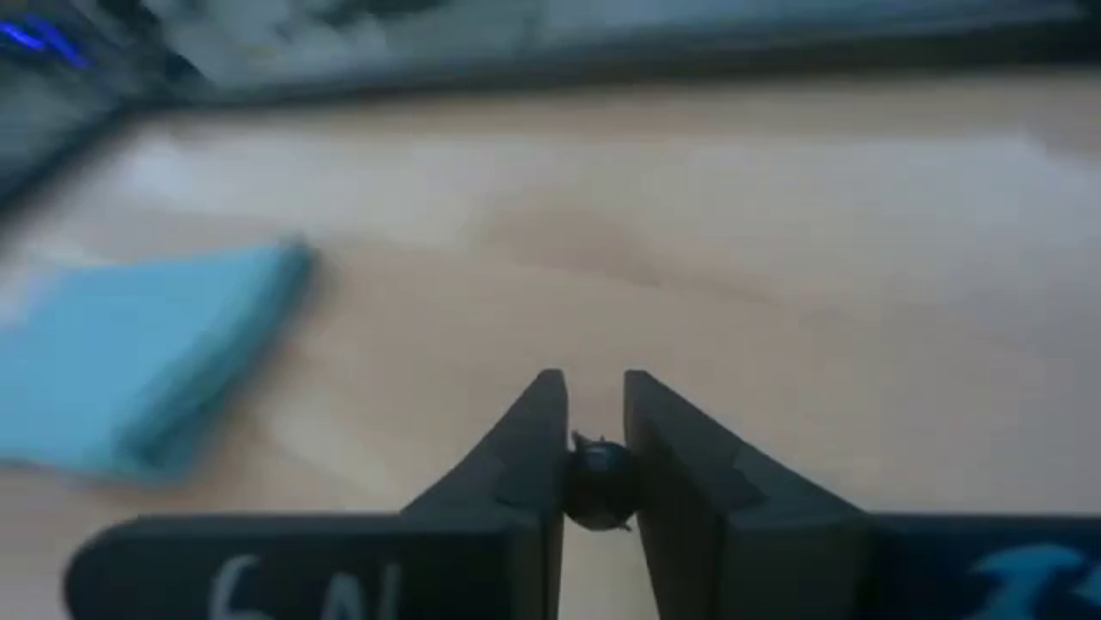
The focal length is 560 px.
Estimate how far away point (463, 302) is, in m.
0.202
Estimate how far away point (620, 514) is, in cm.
8.7
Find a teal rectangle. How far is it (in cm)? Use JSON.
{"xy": [140, 352], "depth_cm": 23.8}
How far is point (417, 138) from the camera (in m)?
0.297
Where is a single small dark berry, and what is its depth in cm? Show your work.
Pixel: (599, 486)
Edge pixels: (596, 531), (612, 443)
Apparent size = √((612 - 596)² + (531 - 443)²) = 89 px
True size ≈ 1.4 cm
Distance from the camera = focal length · true size / apparent size = 560 · 1.4 / 89 = 8.8 cm
